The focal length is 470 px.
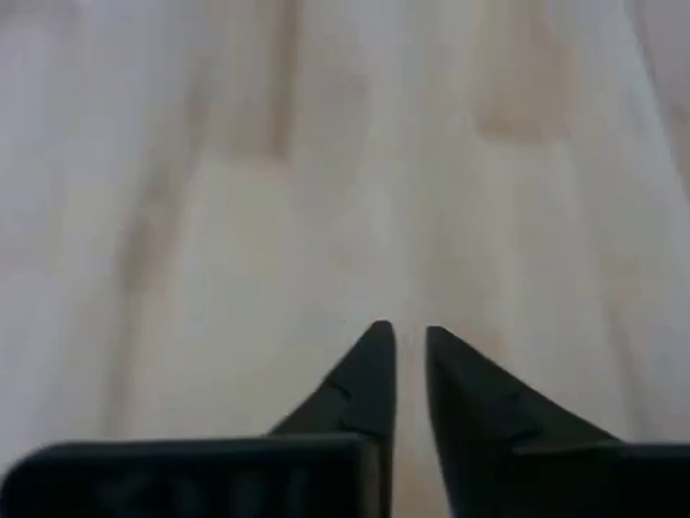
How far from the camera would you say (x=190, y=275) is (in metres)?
0.190

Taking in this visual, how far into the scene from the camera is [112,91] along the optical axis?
0.234m

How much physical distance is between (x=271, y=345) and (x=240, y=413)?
0.085 ft

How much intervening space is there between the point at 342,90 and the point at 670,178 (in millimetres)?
157

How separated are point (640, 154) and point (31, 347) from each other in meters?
0.267

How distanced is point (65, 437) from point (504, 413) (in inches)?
6.38

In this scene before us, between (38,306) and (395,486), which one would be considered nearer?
(395,486)

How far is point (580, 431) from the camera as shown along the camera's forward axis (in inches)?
2.33

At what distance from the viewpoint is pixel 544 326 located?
0.574ft

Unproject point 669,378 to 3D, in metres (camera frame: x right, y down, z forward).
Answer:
(0.120, 0.044, 0.164)

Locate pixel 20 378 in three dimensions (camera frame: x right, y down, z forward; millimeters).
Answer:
(-118, 43, 176)

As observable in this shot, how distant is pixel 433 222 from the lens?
19.6 cm

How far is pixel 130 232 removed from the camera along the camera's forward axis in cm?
20.0

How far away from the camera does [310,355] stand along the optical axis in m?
0.175

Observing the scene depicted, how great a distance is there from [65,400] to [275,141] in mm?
133

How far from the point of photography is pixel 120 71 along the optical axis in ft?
0.786

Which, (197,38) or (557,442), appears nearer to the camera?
(557,442)

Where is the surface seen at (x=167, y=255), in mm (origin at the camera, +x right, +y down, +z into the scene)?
(-72, -1, 195)

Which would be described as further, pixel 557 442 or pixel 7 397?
pixel 7 397

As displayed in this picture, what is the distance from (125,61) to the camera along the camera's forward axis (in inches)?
9.54

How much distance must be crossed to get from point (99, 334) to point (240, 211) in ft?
0.236

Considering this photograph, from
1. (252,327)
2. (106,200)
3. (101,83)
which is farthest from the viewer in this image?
(101,83)

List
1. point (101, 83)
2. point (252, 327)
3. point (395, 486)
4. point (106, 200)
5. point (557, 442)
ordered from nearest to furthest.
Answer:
point (557, 442) → point (395, 486) → point (252, 327) → point (106, 200) → point (101, 83)
